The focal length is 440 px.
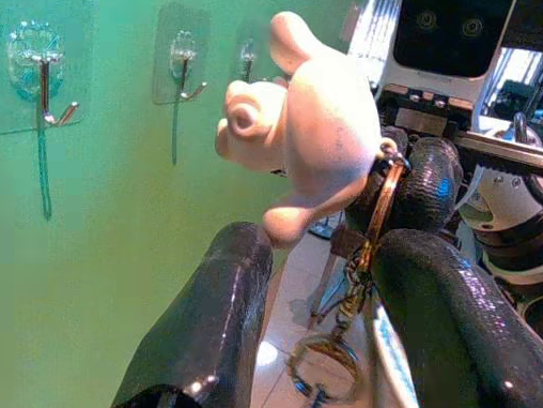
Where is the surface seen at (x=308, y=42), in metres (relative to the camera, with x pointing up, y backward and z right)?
(0.039, -0.106, 0.009)

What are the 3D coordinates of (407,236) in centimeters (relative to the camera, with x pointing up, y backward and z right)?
(-0.7, -8.9, 2.8)

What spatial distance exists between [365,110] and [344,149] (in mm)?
10

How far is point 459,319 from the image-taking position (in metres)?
0.07

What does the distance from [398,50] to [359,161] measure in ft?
0.31

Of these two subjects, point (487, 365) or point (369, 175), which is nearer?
point (487, 365)

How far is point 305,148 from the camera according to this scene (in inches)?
3.79

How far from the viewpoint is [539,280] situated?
0.27 metres

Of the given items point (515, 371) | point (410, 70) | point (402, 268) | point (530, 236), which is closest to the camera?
point (515, 371)

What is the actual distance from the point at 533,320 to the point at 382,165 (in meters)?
0.24

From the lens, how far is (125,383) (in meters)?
0.06

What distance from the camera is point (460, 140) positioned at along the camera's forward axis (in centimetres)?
16.4

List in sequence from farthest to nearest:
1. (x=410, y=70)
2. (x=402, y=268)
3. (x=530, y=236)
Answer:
(x=530, y=236) → (x=410, y=70) → (x=402, y=268)

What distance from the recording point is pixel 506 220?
0.26m

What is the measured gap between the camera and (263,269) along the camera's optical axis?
0.301 ft

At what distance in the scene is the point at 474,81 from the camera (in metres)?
0.16

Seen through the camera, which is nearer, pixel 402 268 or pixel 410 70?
pixel 402 268

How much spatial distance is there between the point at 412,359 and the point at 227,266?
38mm

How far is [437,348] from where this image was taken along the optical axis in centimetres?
6.9

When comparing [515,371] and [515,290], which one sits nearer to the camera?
[515,371]

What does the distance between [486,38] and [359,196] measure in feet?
0.33

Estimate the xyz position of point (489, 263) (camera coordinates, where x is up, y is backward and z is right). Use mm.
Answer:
(-41, -293, 150)

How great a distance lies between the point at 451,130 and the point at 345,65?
0.08 metres
